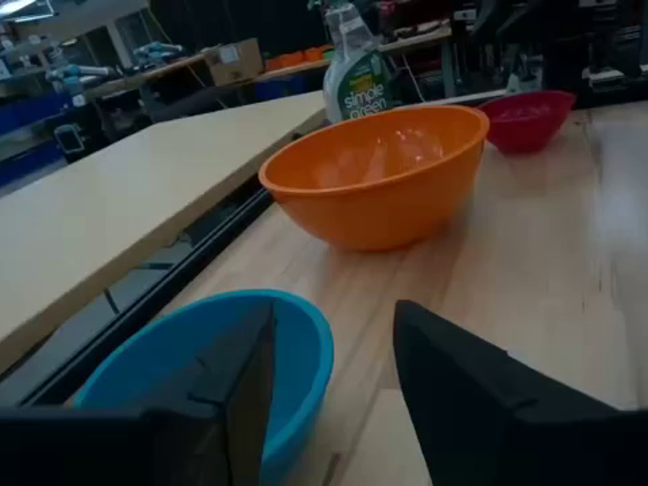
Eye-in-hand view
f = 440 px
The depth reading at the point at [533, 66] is 27.9 in.
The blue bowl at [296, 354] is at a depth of 10.8 in.
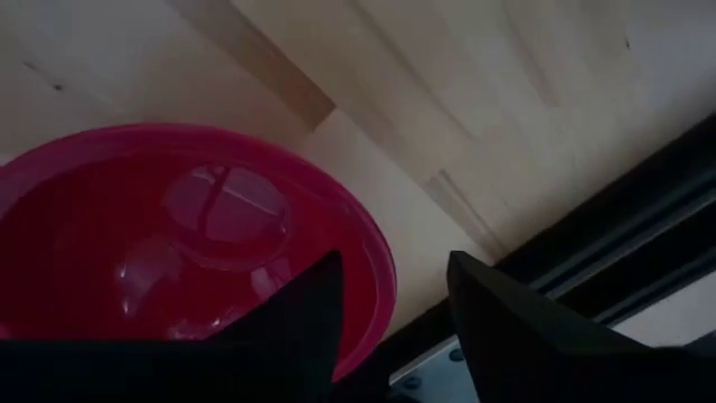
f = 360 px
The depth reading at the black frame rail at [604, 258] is 6.6 in.
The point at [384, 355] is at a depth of 7.9 in.
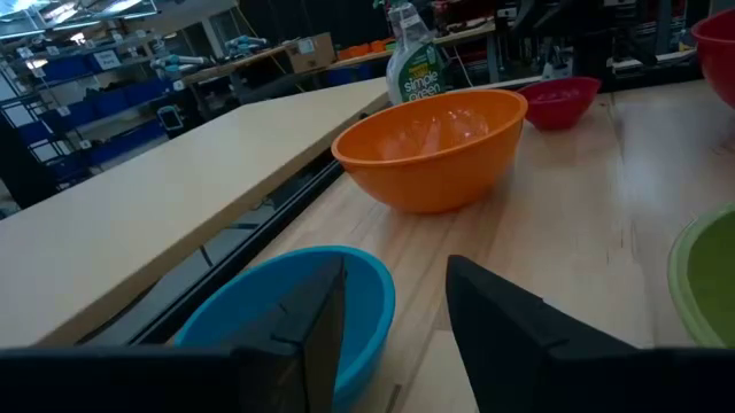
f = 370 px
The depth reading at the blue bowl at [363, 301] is 10.8 in.
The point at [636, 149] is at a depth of 16.6 in.
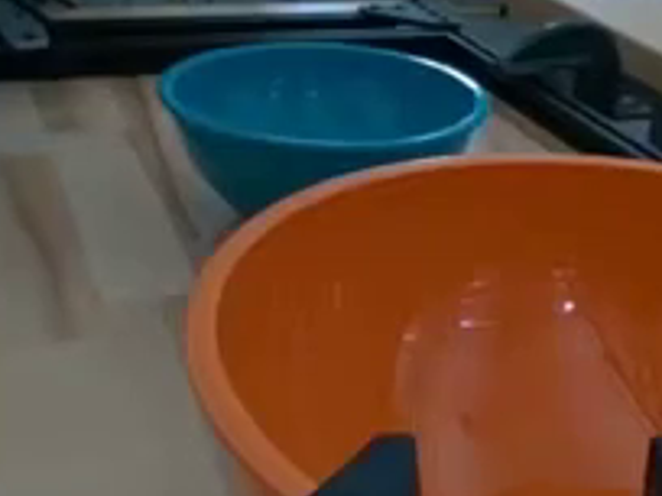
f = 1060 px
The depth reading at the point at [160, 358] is 15.4 in.
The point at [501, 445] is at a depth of 12.5 in.
